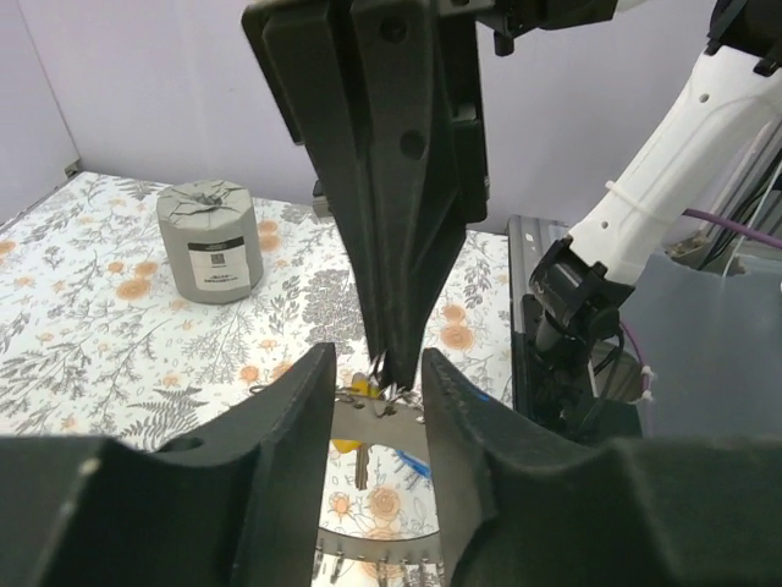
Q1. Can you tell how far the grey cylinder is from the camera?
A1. 52.5 cm.

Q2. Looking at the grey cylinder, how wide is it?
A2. 10.2 cm.

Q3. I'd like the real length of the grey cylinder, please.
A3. 14.7 cm.

